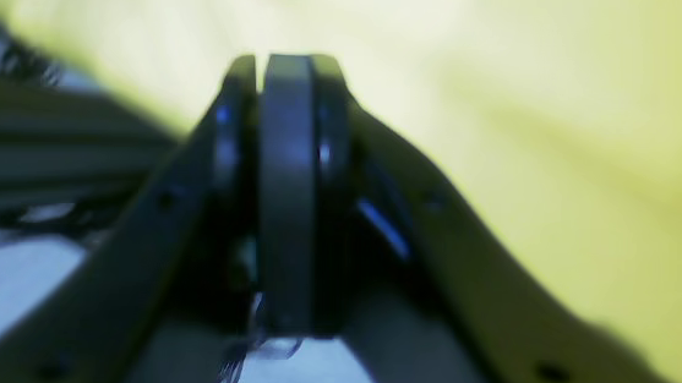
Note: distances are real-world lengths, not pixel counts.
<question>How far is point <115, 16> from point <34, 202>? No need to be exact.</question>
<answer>6 inches</answer>
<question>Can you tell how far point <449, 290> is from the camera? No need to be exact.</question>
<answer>3 inches</answer>
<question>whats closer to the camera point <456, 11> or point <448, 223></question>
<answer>point <448, 223></answer>
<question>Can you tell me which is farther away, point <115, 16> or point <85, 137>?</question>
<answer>point <85, 137></answer>
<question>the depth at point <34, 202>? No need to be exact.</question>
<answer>14 inches</answer>
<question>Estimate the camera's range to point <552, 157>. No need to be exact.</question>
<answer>9 inches</answer>
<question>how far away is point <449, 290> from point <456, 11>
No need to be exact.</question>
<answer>7 inches</answer>
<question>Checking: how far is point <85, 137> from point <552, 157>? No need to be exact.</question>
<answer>10 inches</answer>
